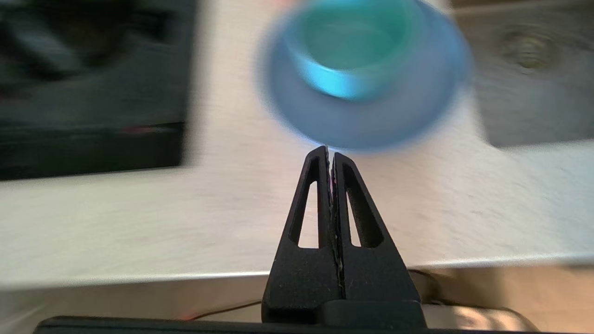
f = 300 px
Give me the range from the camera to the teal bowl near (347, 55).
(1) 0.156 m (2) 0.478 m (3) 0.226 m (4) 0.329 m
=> (4) 0.329 m
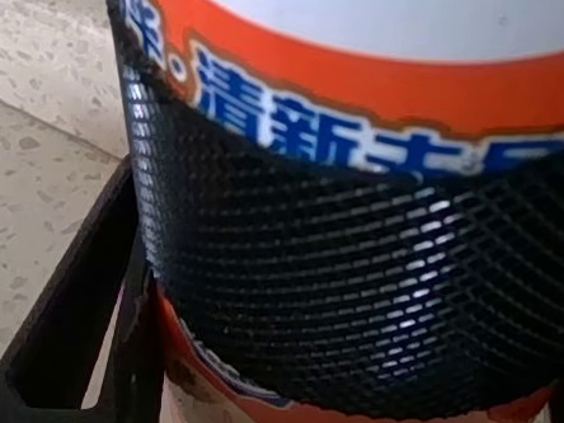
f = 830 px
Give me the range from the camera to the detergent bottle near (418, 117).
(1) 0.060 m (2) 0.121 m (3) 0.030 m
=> (1) 0.060 m
